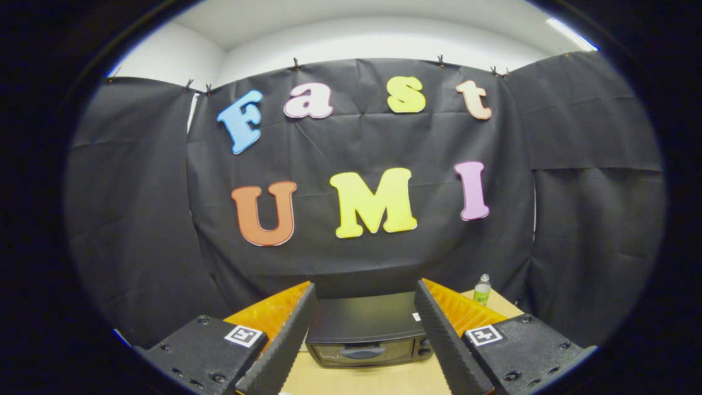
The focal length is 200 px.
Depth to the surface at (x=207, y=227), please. about 78.7 centimetres
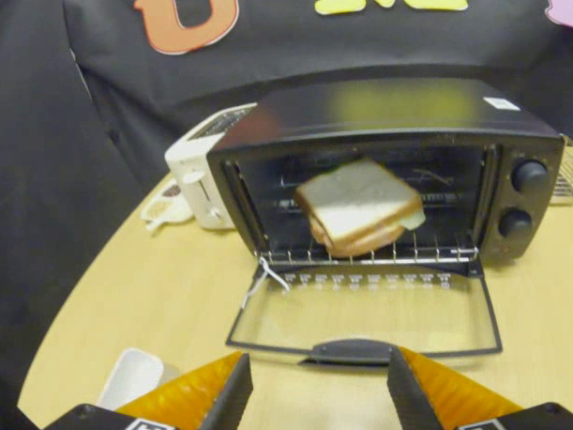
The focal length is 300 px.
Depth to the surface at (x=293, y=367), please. about 26.0 centimetres
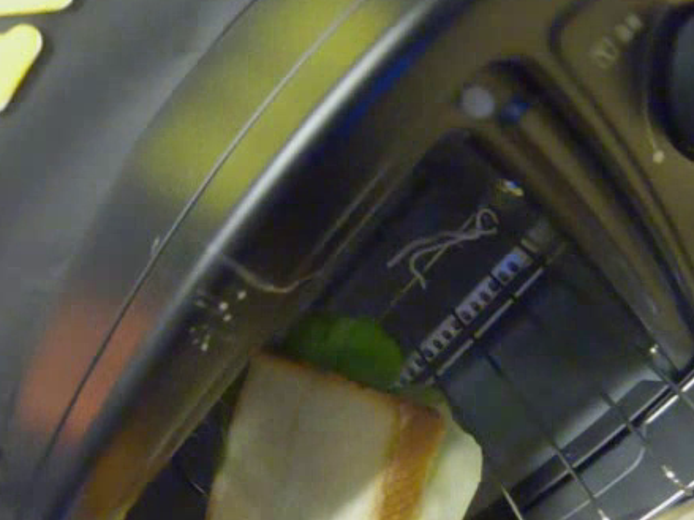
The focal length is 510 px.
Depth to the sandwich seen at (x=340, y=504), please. about 11.7 centimetres
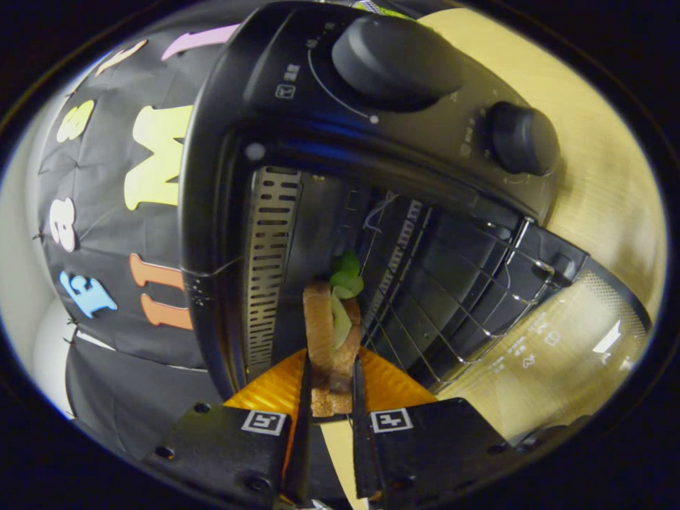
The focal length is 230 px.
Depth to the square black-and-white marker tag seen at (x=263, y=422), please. about 5.2 centimetres
